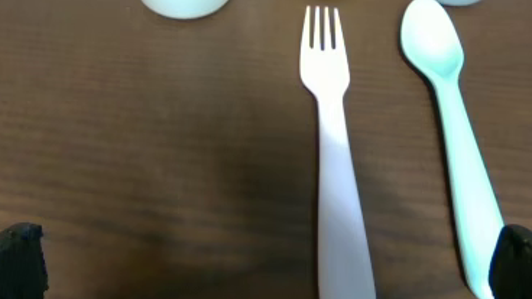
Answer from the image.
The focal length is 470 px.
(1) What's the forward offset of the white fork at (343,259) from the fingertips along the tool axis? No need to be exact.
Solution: About 0.07 m
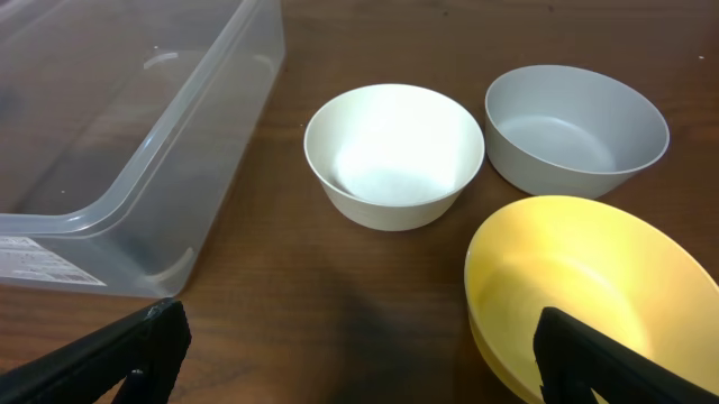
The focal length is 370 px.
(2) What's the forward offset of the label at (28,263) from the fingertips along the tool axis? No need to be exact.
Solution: About 0.09 m
